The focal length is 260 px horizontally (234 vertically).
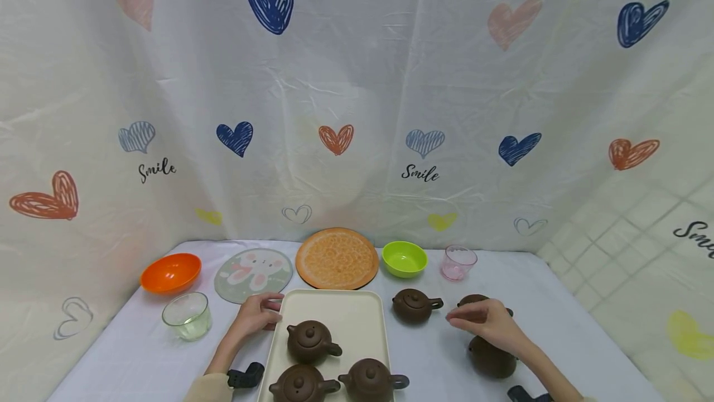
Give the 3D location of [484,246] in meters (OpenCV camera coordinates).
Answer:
(0.386, 0.144, 0.744)

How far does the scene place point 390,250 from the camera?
661mm

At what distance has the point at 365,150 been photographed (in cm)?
59.6

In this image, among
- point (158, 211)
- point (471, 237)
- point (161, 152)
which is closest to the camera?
point (161, 152)

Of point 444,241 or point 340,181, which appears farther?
point 444,241

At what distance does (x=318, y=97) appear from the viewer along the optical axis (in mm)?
520

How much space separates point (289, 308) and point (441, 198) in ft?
1.486

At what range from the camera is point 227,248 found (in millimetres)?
713

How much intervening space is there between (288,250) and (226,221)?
0.599 ft

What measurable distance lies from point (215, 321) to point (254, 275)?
0.438ft

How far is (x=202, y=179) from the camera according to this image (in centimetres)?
60.7

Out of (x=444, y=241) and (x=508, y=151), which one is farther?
(x=444, y=241)

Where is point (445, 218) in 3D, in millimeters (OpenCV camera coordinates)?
(256, 51, 694)

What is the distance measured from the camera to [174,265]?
597 mm

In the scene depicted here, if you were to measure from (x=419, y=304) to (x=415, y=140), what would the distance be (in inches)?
15.11

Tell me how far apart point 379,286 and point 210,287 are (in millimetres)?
390

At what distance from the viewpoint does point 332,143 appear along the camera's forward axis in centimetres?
58.1

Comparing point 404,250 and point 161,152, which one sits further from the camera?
point 404,250

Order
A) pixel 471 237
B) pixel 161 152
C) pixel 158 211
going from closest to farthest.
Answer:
1. pixel 161 152
2. pixel 158 211
3. pixel 471 237

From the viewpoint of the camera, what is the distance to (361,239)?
0.738 m

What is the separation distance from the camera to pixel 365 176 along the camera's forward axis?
64.0 cm

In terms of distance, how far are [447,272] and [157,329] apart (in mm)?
641

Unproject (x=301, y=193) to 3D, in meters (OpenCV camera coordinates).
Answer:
(-0.119, -0.023, 0.667)
